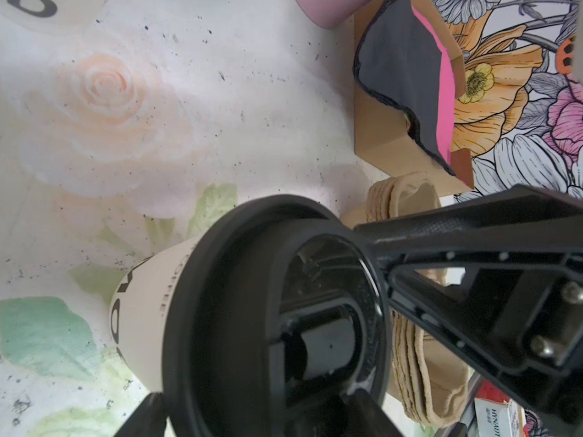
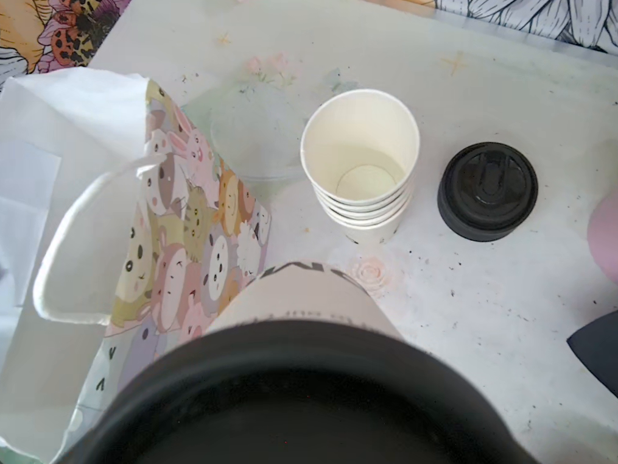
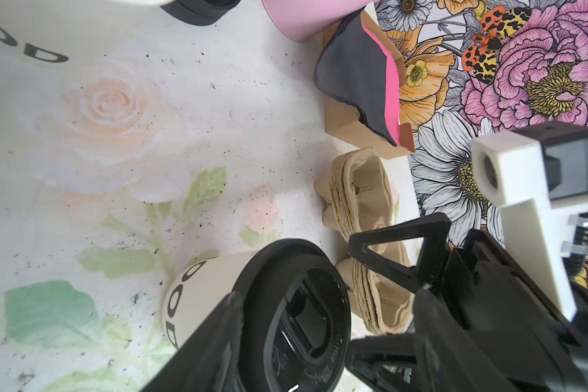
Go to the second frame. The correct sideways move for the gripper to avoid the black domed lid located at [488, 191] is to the left.
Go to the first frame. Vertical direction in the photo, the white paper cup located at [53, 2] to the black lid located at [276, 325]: down.
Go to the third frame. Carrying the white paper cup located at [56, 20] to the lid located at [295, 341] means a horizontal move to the right in the frame.
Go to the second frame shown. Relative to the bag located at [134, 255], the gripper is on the right.
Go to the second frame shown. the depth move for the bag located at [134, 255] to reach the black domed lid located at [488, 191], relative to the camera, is farther
